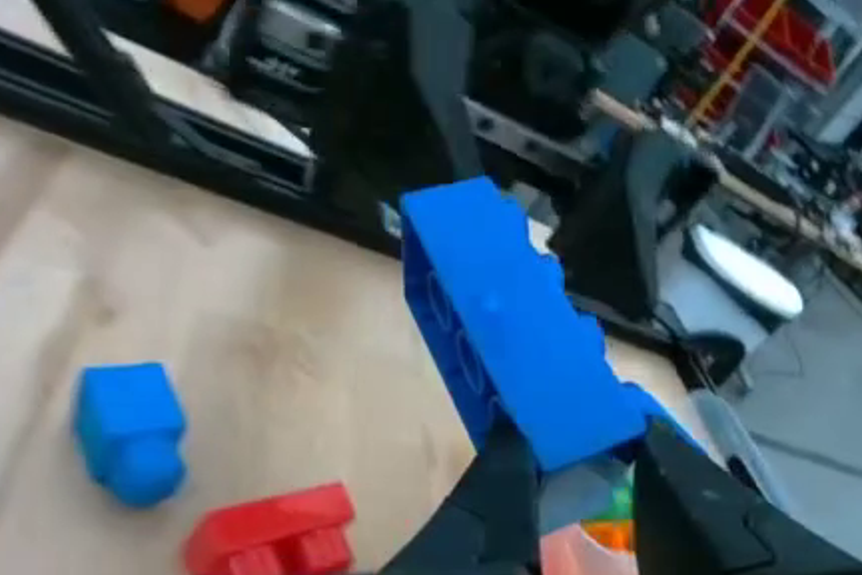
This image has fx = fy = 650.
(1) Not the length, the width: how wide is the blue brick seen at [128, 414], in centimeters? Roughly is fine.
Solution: 4
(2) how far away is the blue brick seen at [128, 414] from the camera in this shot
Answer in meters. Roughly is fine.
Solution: 0.26
